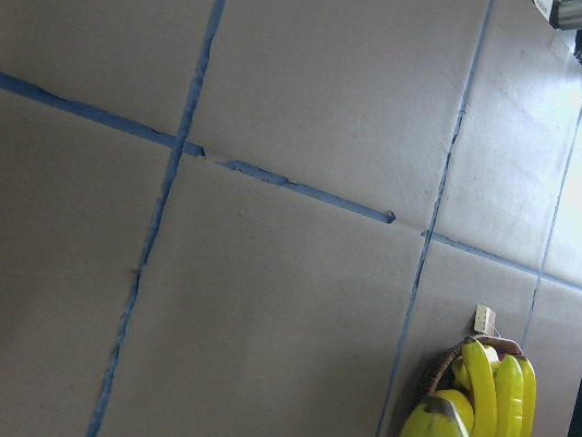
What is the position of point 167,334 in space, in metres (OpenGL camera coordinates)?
(-0.105, -0.099, -0.436)

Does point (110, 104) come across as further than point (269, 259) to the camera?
No

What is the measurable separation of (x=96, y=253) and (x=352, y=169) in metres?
0.29

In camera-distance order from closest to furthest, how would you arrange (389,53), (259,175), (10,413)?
1. (10,413)
2. (259,175)
3. (389,53)

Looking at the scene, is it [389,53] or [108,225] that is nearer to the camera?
[108,225]

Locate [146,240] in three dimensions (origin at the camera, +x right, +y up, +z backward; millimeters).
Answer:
(-116, -17, -410)

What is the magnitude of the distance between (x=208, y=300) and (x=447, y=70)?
43.0 centimetres

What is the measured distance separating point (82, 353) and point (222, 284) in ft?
0.43

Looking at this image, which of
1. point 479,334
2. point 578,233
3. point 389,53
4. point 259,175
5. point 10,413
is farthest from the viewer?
point 578,233

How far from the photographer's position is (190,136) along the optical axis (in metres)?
0.42

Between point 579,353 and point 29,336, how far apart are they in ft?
3.95

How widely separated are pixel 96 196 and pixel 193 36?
150 mm

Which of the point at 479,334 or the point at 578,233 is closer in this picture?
the point at 479,334

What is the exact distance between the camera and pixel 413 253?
663mm

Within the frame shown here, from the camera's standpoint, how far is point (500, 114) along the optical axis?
30.03 inches

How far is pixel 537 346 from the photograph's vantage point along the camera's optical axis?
39.29 inches

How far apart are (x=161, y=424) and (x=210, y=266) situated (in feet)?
0.47

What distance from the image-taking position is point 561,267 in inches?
40.27

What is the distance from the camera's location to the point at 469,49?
0.68 metres

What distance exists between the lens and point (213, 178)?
0.44m

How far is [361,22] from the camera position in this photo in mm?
533

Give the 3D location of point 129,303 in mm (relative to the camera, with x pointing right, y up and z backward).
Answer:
(-129, -68, -409)

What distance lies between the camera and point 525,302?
0.93 metres
